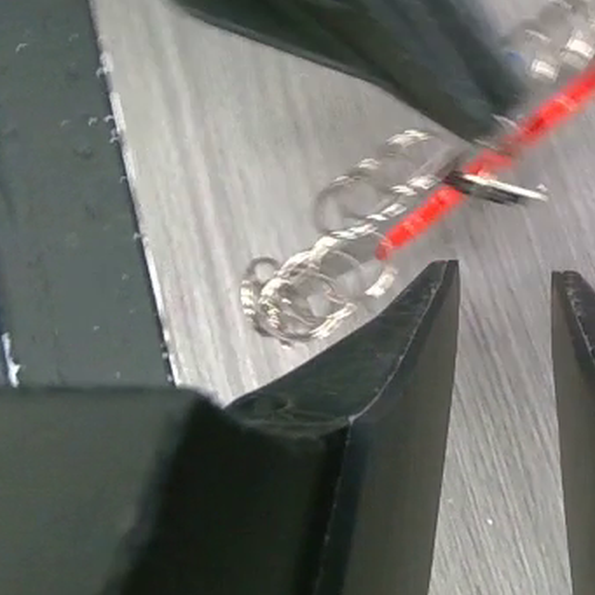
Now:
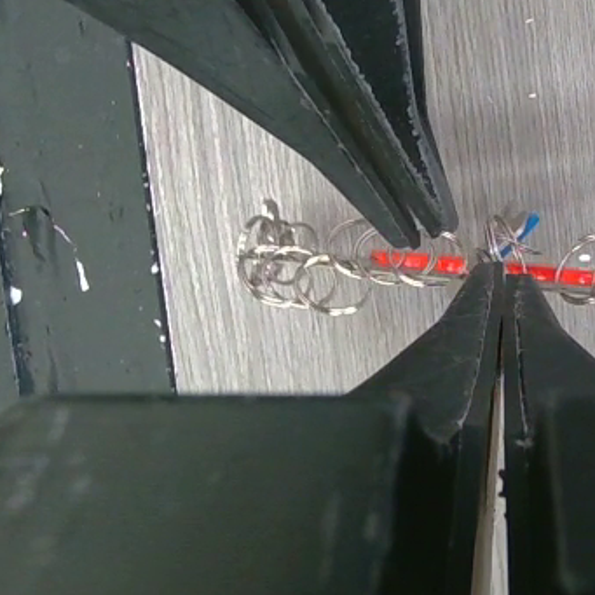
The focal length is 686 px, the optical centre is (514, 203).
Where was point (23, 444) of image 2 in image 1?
on the gripper
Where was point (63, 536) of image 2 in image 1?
on the gripper
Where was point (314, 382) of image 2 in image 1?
hidden
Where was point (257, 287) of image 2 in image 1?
hidden
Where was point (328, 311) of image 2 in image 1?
hidden
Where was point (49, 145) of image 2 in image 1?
[67, 325]
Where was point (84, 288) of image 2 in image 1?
hidden
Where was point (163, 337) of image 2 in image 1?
hidden
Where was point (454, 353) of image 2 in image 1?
on the gripper
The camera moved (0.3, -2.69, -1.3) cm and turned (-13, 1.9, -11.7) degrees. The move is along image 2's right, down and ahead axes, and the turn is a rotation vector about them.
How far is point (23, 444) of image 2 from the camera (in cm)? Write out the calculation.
Match in image 1: it moves with the camera, so can't triangulate
Depth ≈ 3.3 cm
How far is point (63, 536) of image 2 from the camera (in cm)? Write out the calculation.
Match in image 1: it moves with the camera, so can't triangulate
Depth ≈ 3.0 cm
